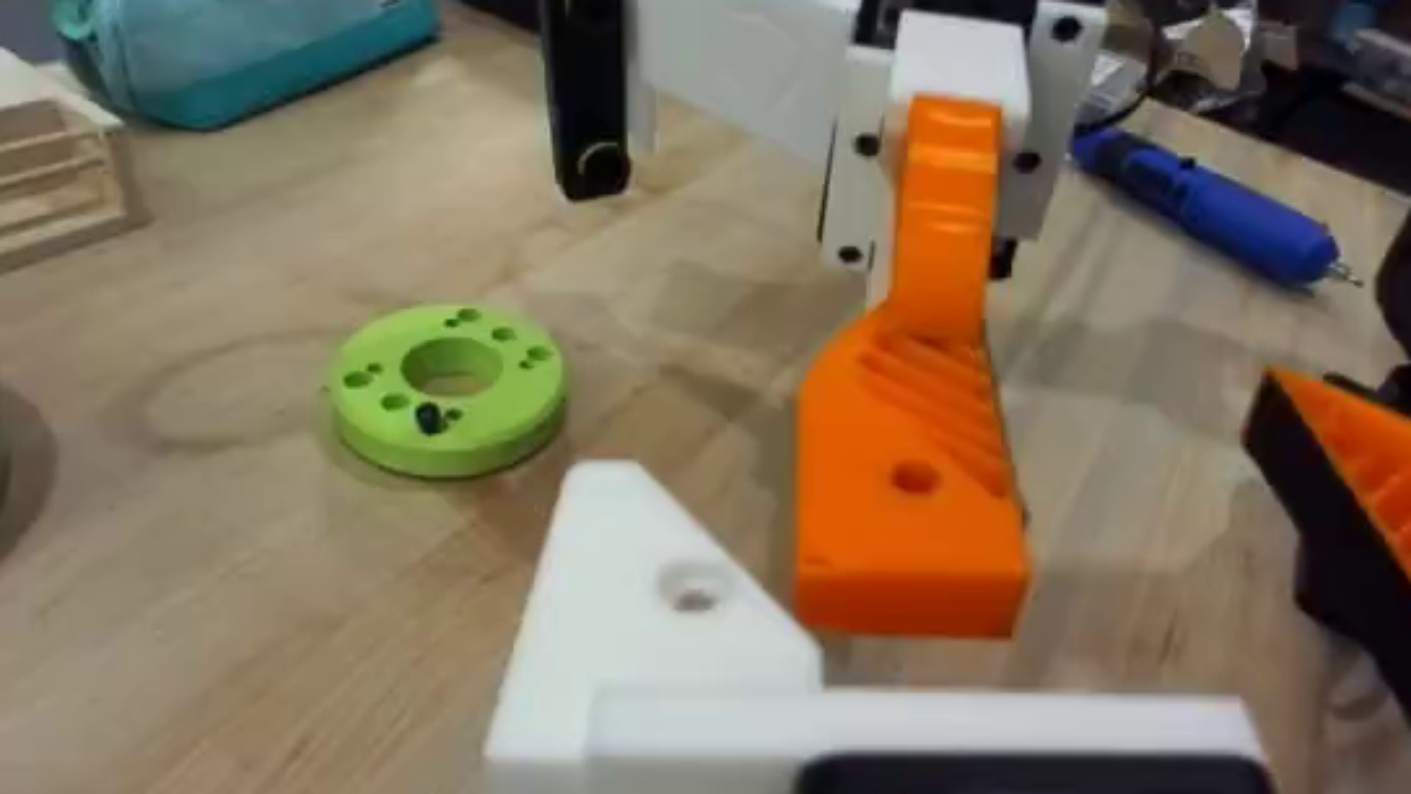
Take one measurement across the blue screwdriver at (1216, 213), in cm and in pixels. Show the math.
Physical size ≈ 4.4 cm
Edge pixels: (1203, 240), (1232, 182)
Size in pixels = √((1232 - 1203)² + (240 - 182)²) = 65 px
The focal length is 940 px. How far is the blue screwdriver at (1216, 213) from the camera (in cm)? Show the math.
Depth = focal length · physical size / size in pixels = 940 · 4.4 / 65 = 63.6 cm
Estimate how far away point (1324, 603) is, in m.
0.40
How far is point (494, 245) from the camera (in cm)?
48.2
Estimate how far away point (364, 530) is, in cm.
33.1
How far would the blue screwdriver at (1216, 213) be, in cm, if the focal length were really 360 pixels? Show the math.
Depth = focal length · physical size / size in pixels = 360 · 4.4 / 65 = 24.4 cm
